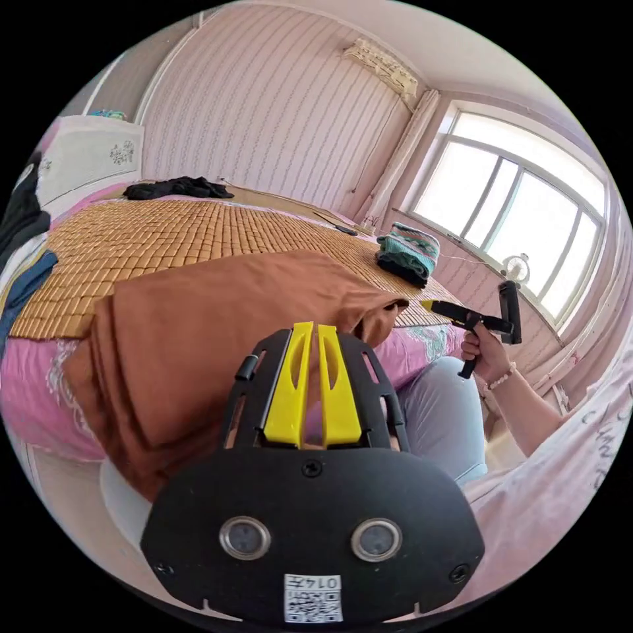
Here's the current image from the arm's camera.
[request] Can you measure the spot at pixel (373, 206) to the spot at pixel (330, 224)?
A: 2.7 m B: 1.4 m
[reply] B
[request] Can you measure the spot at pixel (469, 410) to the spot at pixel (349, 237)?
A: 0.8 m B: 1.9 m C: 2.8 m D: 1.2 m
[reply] D
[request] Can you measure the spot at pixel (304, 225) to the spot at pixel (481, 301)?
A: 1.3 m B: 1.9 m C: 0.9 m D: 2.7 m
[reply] B
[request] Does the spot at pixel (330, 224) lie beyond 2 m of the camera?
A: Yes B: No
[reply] B
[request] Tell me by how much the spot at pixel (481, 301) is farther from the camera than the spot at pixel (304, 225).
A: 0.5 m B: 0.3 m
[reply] A
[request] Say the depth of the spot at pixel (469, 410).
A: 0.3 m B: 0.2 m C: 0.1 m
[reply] A
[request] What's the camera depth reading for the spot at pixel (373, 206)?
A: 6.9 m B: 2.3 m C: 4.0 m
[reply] B
